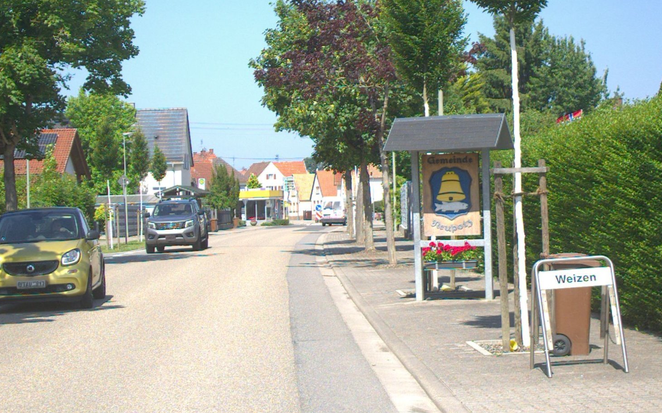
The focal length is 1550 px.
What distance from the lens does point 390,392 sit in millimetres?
12610

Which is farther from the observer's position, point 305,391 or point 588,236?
point 588,236

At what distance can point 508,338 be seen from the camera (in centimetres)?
1661

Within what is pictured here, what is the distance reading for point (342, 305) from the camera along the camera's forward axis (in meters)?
22.9

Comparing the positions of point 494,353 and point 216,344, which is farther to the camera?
point 216,344

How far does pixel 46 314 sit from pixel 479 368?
9634mm

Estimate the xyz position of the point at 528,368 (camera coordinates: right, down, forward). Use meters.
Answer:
(1.73, 1.42, 13.62)

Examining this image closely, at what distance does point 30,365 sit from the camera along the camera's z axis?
48.5ft

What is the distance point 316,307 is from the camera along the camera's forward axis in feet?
73.6

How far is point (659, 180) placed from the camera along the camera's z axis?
1611cm

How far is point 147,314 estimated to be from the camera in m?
21.1

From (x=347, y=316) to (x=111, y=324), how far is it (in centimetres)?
315

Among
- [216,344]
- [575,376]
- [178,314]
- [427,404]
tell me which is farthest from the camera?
[178,314]

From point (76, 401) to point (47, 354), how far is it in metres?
3.94

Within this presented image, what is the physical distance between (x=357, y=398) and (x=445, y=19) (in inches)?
533

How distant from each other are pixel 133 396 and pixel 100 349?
4.17 meters

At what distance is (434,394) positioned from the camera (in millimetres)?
12565

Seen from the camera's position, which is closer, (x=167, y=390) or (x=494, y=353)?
(x=167, y=390)

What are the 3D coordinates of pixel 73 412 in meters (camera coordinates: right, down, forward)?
(-1.91, 1.52, 11.42)

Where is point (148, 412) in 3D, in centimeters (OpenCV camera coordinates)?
(-134, 150, 1132)

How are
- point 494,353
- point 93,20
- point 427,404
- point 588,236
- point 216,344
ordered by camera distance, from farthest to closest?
1. point 93,20
2. point 588,236
3. point 216,344
4. point 494,353
5. point 427,404

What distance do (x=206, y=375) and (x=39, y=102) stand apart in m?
28.5

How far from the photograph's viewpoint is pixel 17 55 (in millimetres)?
38321
